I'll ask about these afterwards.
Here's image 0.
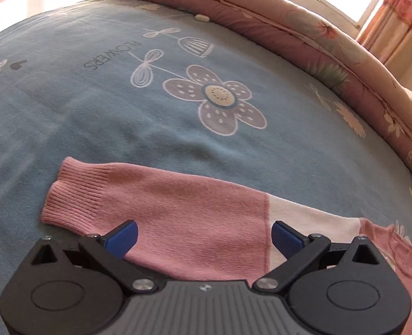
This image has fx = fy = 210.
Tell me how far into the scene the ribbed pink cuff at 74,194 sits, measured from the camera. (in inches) 6.6 inches
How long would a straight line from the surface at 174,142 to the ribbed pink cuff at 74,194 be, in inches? 5.0 inches
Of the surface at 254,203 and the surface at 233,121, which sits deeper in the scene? The surface at 233,121
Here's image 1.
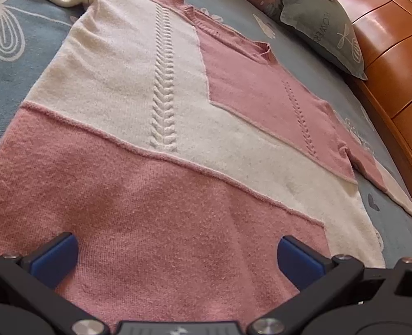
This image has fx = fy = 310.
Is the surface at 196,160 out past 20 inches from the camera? No
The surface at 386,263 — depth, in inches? 15.2 inches
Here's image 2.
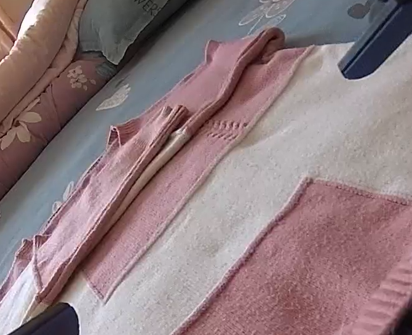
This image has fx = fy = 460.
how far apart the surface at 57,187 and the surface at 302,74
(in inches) 16.9 inches
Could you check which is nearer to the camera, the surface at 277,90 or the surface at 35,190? The surface at 277,90
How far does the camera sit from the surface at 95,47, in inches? 41.2 inches
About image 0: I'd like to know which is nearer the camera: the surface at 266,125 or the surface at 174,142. The surface at 174,142
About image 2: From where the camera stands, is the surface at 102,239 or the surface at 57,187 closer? The surface at 102,239
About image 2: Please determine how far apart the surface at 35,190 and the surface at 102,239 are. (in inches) 16.0 inches
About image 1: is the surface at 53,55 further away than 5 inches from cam Yes
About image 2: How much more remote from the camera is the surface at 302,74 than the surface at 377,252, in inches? 6.8 inches
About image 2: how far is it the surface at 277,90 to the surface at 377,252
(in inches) 8.1 inches
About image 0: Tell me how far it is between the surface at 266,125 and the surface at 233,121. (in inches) 2.4 inches
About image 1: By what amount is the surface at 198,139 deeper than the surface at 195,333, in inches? 7.6 inches
